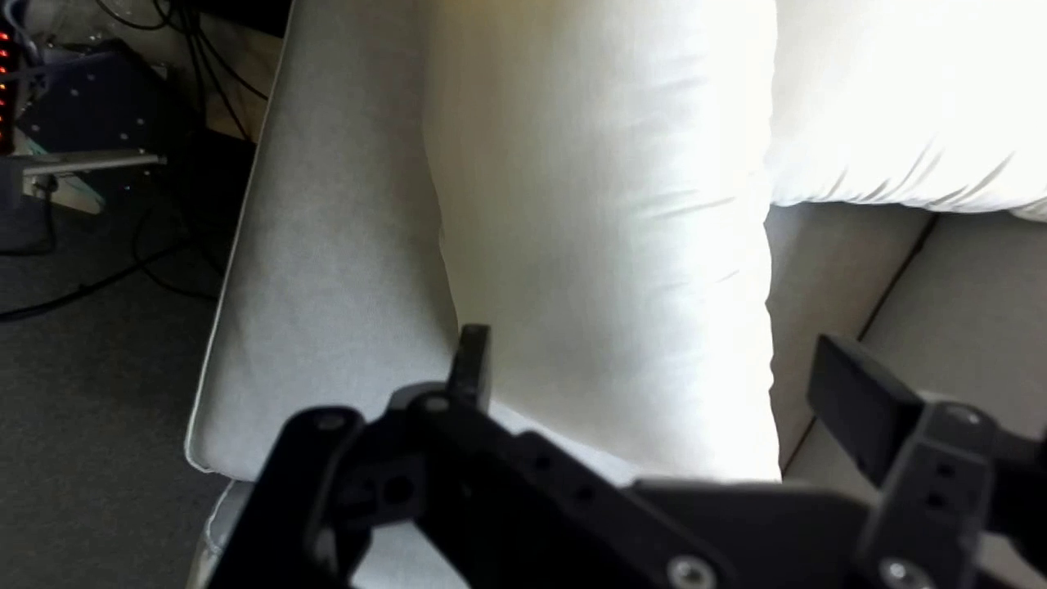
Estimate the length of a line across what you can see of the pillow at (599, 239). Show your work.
Real size ~ 22.3 cm
Opposite edges: (442, 241), (765, 238)
Apparent size = sqrt((765 - 442)**2 + (241 - 238)**2) = 323 px
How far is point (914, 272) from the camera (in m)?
0.587
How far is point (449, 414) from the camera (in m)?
0.112
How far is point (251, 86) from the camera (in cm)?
76.0
